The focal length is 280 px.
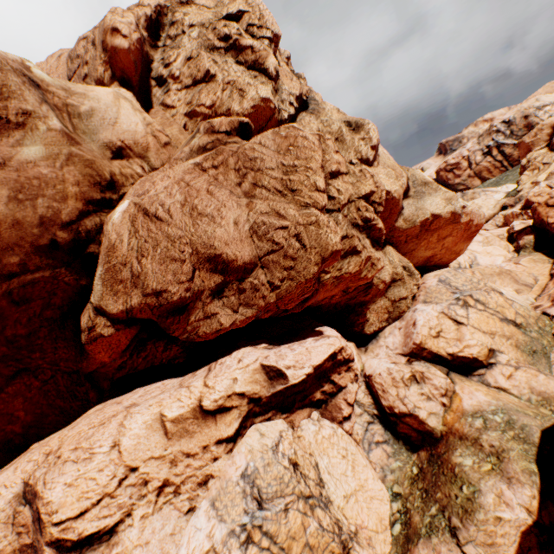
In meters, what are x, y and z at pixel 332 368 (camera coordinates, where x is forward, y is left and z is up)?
(14.06, -2.83, -4.64)

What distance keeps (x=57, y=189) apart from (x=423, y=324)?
56.5ft

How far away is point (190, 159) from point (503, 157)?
95.0 m

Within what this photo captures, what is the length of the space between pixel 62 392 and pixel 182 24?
2070 centimetres

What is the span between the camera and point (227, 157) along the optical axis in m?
12.1

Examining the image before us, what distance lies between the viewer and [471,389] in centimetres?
1304

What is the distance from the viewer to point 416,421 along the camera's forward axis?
43.7 ft

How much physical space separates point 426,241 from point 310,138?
1085 centimetres

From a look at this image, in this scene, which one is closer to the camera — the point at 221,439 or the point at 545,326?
the point at 221,439

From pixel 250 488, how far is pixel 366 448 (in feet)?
24.3

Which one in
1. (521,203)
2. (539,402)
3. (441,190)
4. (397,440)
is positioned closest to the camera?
(539,402)

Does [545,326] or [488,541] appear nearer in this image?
[488,541]

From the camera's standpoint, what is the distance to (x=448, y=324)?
581 inches

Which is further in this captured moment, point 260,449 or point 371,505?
point 371,505

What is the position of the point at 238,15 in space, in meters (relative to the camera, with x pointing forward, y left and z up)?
(16.47, 2.29, 15.57)

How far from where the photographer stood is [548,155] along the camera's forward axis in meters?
30.7

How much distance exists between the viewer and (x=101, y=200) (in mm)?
11188

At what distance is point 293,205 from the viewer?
11469mm

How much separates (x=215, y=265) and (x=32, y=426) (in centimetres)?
981

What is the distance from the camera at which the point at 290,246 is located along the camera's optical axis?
11.2 metres

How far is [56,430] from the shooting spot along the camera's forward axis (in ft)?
38.6

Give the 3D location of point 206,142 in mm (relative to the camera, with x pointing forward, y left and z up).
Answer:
(13281, 3383, 6454)

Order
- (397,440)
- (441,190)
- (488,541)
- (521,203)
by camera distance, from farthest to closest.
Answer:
(521,203)
(441,190)
(397,440)
(488,541)
